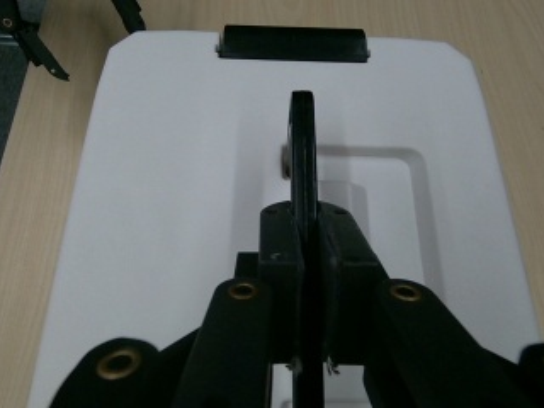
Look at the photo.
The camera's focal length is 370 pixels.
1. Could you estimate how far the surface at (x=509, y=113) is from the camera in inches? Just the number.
13.8
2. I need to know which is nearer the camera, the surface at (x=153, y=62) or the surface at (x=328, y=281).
surface at (x=328, y=281)
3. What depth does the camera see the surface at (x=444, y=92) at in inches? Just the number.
7.1
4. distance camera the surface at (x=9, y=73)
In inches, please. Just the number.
44.0
